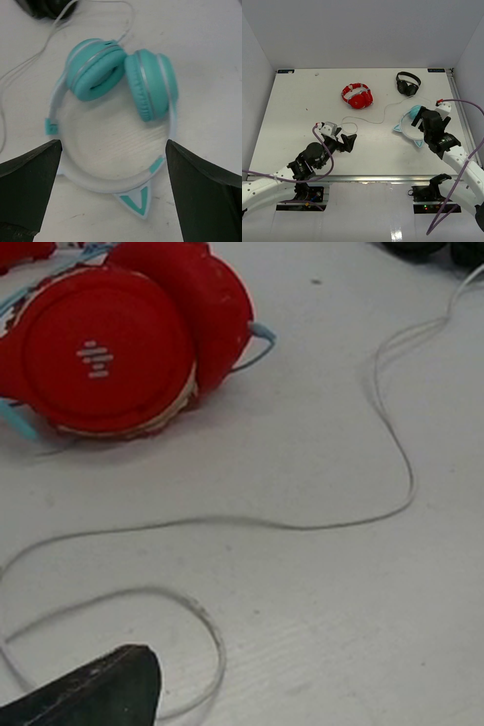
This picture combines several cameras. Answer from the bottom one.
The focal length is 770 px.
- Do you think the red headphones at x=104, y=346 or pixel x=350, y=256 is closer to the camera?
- the red headphones at x=104, y=346
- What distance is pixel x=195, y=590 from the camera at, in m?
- around 0.367 m
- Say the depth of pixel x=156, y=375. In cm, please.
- around 39.5 cm
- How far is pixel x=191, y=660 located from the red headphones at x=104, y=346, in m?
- around 0.153 m
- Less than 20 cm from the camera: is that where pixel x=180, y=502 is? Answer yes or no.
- no
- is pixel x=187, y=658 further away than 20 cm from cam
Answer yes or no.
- yes
